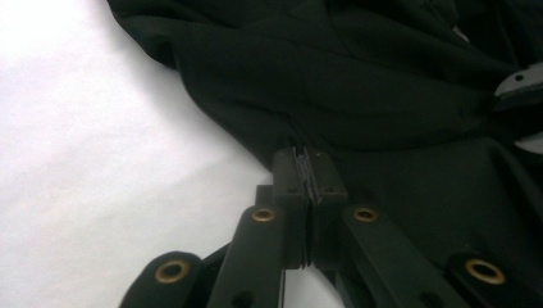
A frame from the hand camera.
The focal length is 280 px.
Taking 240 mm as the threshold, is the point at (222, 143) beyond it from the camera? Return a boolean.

False

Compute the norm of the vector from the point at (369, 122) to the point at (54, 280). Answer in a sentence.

As the crow flies, the point at (369, 122) to the point at (54, 280) is 121 mm.

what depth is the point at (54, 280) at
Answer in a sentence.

From the viewpoint of this photo, the point at (54, 280) is 83 mm away.

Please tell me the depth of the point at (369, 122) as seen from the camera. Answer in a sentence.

The distance from the camera to the point at (369, 122) comes out to 114 mm.

